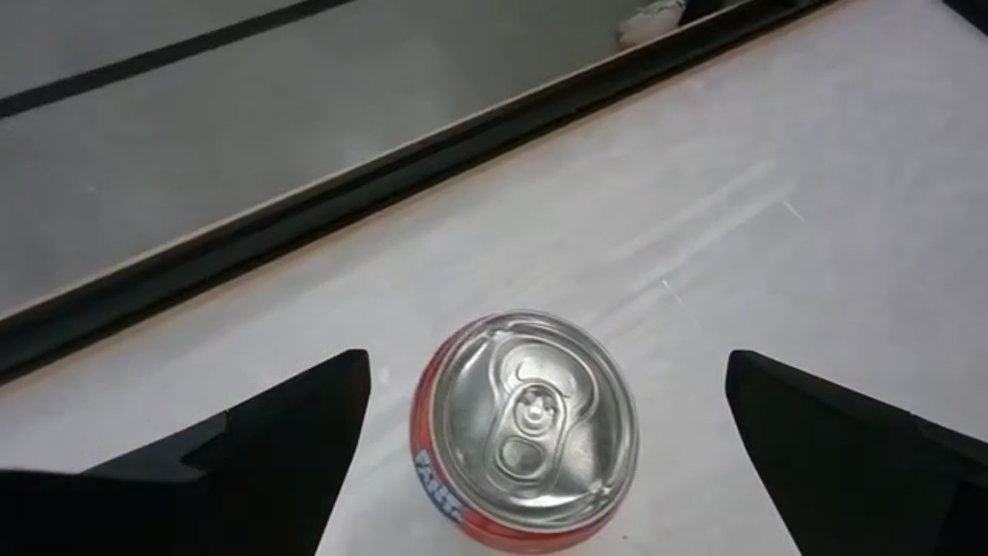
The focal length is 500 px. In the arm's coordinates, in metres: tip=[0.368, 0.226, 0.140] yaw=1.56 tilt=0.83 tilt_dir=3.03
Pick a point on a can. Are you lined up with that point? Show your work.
Can: at (522, 408)
Where the gripper would land if lowered vertically: (532, 390)
Gap right in the image: about -0.002 m
Gap up in the image: about -0.005 m
Image right, in the arm's axes = (cos(yaw), sin(yaw)) = (cos(1.56), sin(1.56)) = (0.011, 1.000)
Image up, in the arm's axes = (-sin(yaw), cos(yaw)) = (-1.000, 0.011)
Move = gap right * image right + gap up * image up = -0.002 * (0.011, 1.000) + (-0.005) * (-1.000, 0.011) = (0.005, -0.002) m
Target = tip + move = (0.368, 0.226) + (0.005, -0.002) = (0.373, 0.224) m
Length of the move = sqrt(0.005^2 + (-0.002)^2) = 0.005 m
Lined up (within 0.02 m)? 0.005 < 0.02, so yes
